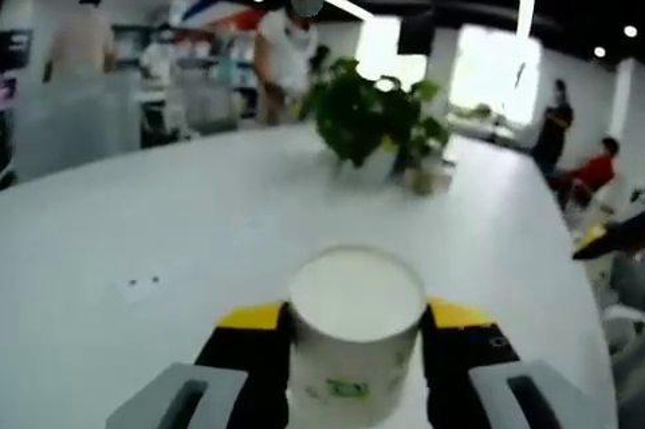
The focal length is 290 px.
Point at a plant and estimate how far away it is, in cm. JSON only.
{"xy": [360, 111], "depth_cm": 60.3}
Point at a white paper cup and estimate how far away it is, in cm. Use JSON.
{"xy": [360, 303], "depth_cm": 9.5}
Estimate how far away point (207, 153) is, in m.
0.79
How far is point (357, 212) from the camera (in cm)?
57.0
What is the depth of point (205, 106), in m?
2.17
